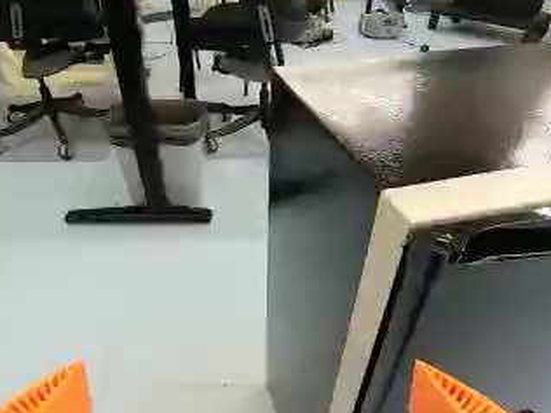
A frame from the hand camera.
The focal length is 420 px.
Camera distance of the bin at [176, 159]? 1526 mm
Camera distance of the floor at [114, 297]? 1292 mm
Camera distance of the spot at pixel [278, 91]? 595 mm
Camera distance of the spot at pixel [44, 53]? 1880 mm
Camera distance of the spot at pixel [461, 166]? 400 mm
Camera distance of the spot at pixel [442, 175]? 388 mm
